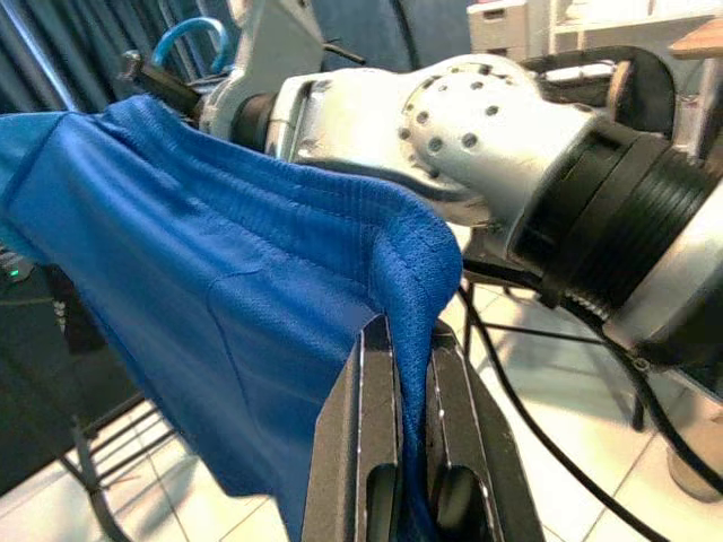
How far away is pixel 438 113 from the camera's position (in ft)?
0.561

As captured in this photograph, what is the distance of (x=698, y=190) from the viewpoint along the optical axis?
0.458 ft

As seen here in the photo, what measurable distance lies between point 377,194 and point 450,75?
0.090 m

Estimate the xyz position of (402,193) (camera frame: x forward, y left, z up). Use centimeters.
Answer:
(10.3, -0.9, 1.7)

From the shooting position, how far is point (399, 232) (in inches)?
4.04

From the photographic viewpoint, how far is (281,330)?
0.419 feet

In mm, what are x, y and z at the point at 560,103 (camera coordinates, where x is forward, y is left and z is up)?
(166, -72, 60)

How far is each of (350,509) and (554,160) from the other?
0.130m

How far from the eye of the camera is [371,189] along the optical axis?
11.6 centimetres

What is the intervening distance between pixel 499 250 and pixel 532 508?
0.408ft

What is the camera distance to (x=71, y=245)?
0.238 m

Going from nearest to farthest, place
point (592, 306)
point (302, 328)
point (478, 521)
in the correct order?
point (478, 521) → point (302, 328) → point (592, 306)

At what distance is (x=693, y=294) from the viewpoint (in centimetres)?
13.6

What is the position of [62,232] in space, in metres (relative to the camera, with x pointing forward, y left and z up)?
(0.240, 0.158, 0.020)

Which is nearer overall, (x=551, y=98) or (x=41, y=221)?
(x=551, y=98)

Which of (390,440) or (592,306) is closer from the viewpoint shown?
(390,440)

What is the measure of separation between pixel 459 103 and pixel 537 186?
0.043m

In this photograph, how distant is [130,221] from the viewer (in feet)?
0.600

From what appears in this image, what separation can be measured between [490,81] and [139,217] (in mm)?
145

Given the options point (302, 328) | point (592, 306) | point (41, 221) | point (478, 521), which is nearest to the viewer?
point (478, 521)

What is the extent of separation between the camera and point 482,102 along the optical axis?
0.544ft

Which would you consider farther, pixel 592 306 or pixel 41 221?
pixel 41 221

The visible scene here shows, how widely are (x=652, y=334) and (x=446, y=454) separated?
0.117m
